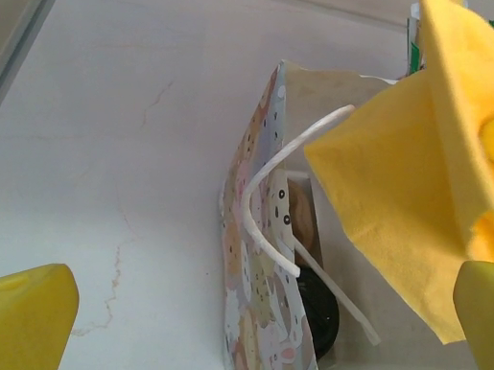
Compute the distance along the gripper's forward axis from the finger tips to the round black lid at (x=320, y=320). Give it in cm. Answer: 17.9 cm
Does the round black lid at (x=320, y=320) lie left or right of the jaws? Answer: right
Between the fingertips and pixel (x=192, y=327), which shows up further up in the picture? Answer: the fingertips
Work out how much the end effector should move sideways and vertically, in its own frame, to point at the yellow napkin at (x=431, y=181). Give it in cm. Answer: right 8.1 cm and down 2.4 cm
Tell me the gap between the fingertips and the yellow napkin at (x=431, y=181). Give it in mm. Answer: 121 mm
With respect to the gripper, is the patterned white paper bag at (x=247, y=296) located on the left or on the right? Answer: left
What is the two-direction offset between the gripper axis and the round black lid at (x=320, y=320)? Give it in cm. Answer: right 5.6 cm and down 23.5 cm
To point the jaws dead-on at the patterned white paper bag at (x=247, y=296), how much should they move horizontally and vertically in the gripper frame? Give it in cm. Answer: left 1.2 cm and down 17.4 cm
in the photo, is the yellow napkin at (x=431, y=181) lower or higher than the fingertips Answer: higher
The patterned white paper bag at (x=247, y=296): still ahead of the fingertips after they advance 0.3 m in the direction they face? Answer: no
